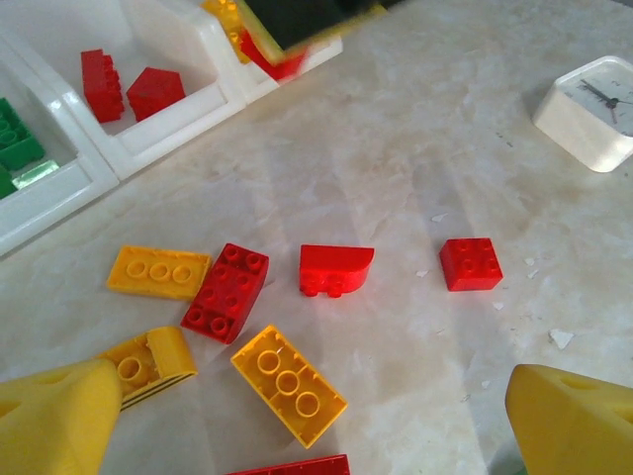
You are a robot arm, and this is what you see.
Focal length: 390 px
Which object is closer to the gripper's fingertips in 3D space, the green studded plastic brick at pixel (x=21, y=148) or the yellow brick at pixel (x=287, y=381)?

The yellow brick.

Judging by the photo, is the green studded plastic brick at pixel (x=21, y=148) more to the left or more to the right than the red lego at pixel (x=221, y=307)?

Left.

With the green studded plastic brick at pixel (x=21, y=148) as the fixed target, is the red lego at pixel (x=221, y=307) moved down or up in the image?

Up.

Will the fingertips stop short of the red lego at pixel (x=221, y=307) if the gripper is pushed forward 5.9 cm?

Yes.

